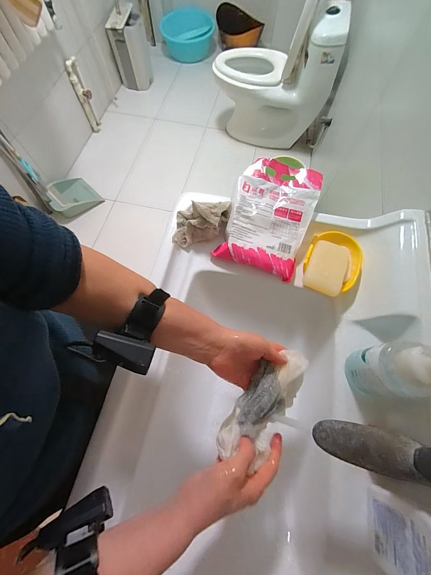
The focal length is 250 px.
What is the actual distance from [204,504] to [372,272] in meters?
0.455

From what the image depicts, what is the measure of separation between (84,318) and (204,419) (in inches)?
13.06

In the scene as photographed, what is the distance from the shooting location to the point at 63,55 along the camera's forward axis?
1516 mm

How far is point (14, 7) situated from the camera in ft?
3.293

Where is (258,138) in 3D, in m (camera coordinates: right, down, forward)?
(0.311, -1.075, 1.813)

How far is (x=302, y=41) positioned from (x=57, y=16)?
1.397 meters

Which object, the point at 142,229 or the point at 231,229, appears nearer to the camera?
the point at 231,229

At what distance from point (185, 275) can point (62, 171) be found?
6.367 feet

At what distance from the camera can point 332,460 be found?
0.415 m

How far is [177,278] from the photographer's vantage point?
19.86 inches

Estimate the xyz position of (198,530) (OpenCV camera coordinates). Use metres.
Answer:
(-0.019, 0.262, 0.271)

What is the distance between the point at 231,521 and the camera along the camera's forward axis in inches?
16.17

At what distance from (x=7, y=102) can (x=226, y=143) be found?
1386 millimetres

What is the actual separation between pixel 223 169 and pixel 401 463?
2125mm

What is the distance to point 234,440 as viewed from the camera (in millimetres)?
340

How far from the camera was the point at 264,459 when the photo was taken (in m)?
0.340

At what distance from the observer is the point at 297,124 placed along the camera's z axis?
164.5cm

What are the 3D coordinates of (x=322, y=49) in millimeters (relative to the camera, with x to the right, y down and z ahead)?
(552, -1224, 1291)

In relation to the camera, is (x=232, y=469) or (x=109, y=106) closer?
(x=232, y=469)

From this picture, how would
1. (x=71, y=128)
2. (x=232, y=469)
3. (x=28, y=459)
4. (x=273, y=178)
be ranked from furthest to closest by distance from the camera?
(x=71, y=128) → (x=273, y=178) → (x=232, y=469) → (x=28, y=459)

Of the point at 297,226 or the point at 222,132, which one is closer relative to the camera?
the point at 297,226

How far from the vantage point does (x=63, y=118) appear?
171.6 cm

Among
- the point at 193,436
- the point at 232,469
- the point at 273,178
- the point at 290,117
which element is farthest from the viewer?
the point at 290,117
